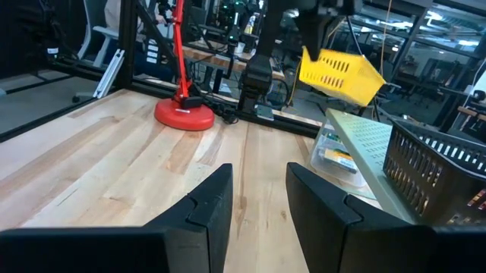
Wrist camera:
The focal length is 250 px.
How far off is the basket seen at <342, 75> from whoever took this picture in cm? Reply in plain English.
Looking through the camera, the basket seen at <342, 75> is about 40.1 centimeters away.
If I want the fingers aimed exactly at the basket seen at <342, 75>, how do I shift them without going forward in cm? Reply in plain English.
Aiming the tool tip at the basket seen at <342, 75> without moving forward requires 15.2 centimeters right and 0.5 centimeters up.
